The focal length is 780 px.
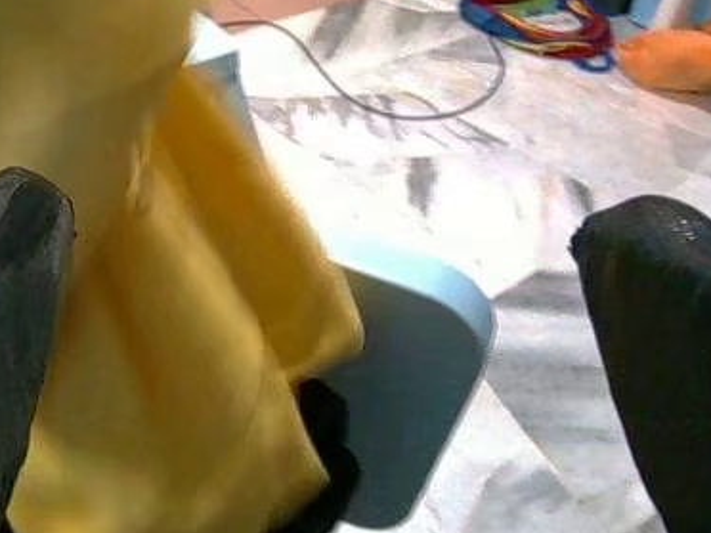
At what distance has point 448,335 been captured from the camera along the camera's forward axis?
36.5cm

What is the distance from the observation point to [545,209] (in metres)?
1.34

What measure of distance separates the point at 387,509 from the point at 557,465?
2.070 ft

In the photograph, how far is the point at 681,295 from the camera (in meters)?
0.08

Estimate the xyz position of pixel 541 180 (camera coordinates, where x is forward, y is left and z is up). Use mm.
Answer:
(1396, -320, 151)

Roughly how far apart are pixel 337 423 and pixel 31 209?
9.99 inches

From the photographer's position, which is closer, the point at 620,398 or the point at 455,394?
the point at 620,398

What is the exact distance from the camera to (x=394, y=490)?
429 mm

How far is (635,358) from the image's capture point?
9.4 centimetres

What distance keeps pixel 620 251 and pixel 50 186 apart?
0.226ft

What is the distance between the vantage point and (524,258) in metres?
1.26

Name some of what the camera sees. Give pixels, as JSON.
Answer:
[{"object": "yellow garment", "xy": [148, 350]}]

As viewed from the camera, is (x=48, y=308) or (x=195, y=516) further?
(x=195, y=516)

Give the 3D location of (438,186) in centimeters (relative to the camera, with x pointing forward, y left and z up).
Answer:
(136.1, -14.0, 13.9)

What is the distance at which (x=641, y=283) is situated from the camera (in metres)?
0.09

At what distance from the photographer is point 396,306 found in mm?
368
